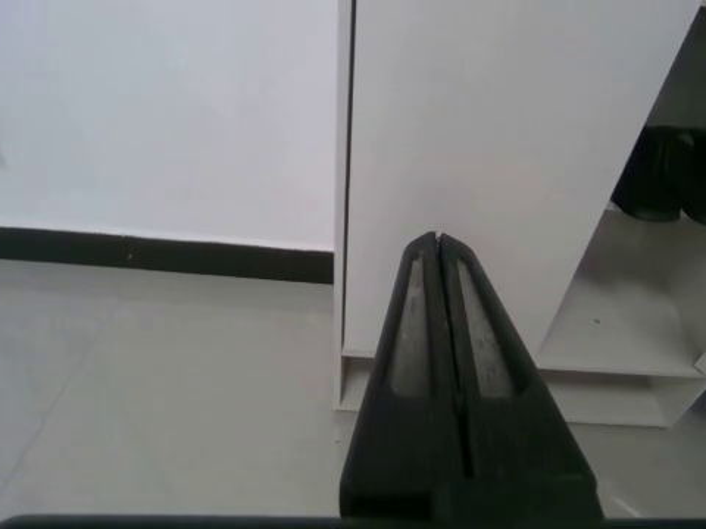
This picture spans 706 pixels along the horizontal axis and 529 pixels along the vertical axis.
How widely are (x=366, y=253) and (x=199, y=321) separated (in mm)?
402

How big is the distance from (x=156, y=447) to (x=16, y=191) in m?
0.45

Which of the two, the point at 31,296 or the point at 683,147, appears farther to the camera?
the point at 31,296

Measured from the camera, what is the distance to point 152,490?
58.7 cm

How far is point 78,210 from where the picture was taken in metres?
0.78

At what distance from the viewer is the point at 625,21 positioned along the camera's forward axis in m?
0.32

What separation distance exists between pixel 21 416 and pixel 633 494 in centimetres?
81.0

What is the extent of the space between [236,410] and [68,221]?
41.4 cm

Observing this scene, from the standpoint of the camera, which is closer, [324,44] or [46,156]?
[324,44]

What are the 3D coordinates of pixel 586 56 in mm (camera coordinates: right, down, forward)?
(172, -154, 337)

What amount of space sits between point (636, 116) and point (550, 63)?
85 mm

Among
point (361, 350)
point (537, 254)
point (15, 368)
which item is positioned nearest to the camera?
point (537, 254)

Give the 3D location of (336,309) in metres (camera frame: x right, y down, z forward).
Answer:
(-0.018, 0.049, 0.526)

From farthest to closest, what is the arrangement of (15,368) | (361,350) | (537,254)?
(15,368) > (361,350) > (537,254)

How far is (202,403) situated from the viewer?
672 millimetres

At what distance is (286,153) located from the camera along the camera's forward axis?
69.4 cm

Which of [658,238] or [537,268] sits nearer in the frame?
[537,268]

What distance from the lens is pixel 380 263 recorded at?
0.48 metres

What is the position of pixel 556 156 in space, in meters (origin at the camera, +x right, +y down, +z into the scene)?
(0.172, -0.092, 0.390)

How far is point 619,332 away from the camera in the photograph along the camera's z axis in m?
0.62

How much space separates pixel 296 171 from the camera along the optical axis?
0.71 m

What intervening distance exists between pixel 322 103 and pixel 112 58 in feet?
0.88

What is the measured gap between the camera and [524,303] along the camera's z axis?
50.8 cm
